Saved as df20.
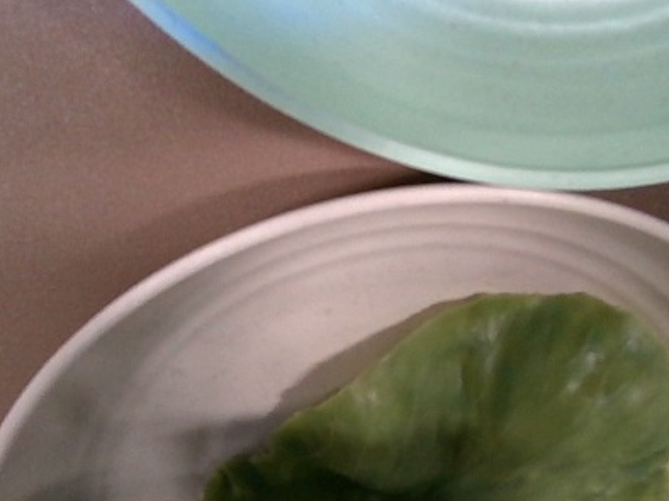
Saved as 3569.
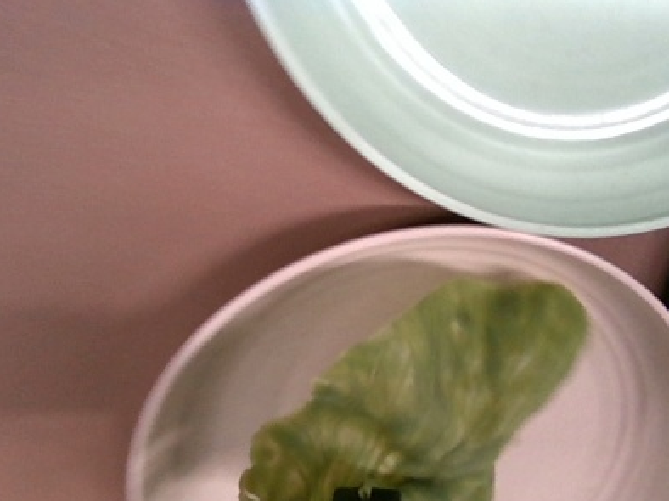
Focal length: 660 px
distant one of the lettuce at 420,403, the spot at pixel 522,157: spot at pixel 522,157
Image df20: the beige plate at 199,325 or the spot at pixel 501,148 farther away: beige plate at 199,325
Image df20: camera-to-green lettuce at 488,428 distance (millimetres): 144
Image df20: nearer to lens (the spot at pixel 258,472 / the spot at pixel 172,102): spot at pixel 172,102
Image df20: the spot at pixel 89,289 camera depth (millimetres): 139
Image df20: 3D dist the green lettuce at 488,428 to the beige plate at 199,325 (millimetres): 67
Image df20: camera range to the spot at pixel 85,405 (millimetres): 133
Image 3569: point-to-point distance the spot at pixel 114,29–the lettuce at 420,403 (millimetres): 123
